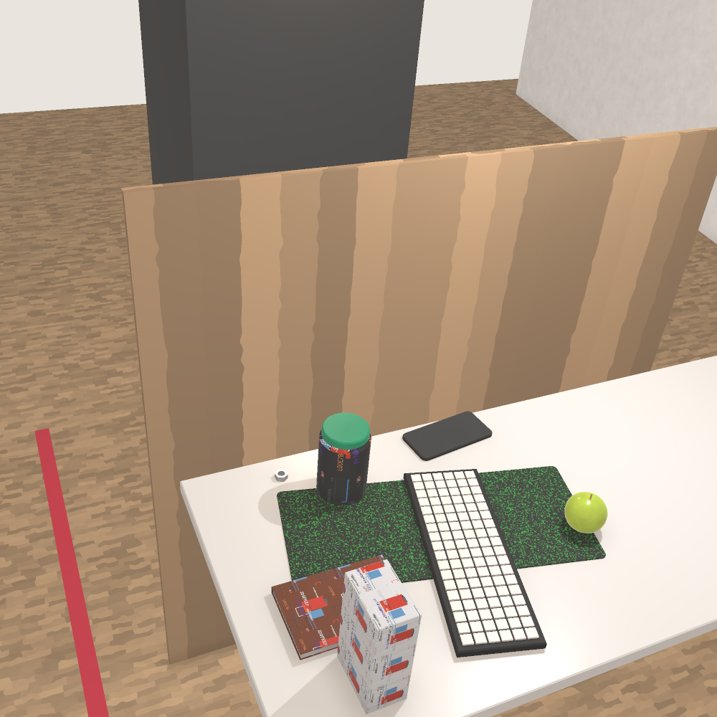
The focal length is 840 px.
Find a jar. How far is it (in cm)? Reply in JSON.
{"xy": [343, 459], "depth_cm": 130.8}
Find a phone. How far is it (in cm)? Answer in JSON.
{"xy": [447, 435], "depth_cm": 152.9}
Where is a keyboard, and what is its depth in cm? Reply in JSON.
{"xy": [472, 565], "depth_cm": 127.1}
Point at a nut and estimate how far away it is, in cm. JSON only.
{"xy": [281, 473], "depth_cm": 142.3}
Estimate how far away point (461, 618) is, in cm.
119.0
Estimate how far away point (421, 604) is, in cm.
122.6
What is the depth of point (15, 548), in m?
2.31
